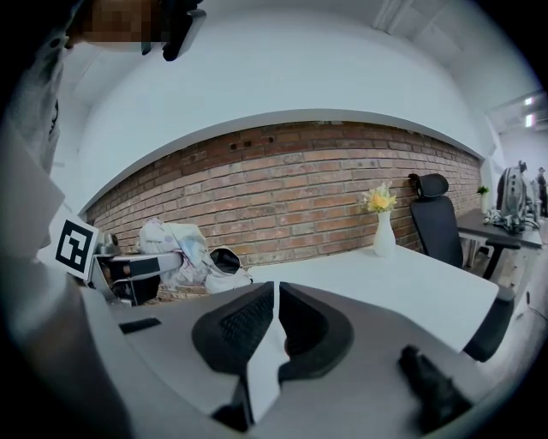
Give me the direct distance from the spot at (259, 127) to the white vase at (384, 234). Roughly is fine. I'd say 0.80 m.
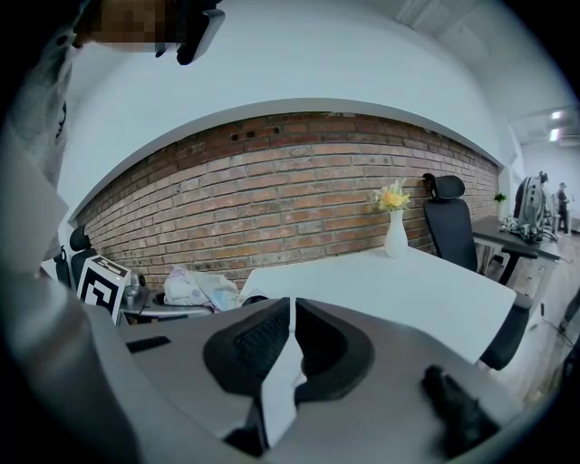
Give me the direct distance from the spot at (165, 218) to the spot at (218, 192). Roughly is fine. I'd say 0.36 m.
